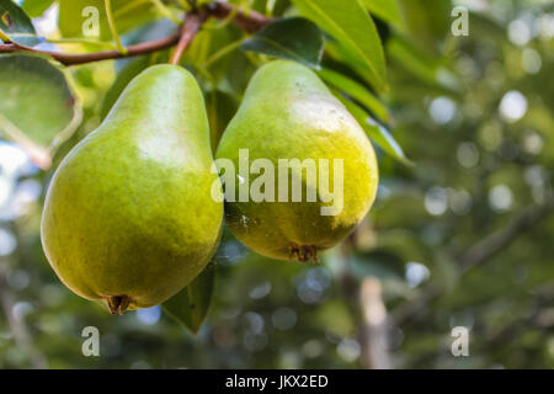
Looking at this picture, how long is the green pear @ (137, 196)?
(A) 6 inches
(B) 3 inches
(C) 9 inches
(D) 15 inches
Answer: (B) 3 inches
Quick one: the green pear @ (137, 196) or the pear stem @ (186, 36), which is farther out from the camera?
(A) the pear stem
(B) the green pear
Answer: (A) the pear stem
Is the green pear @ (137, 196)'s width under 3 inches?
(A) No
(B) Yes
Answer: (B) Yes
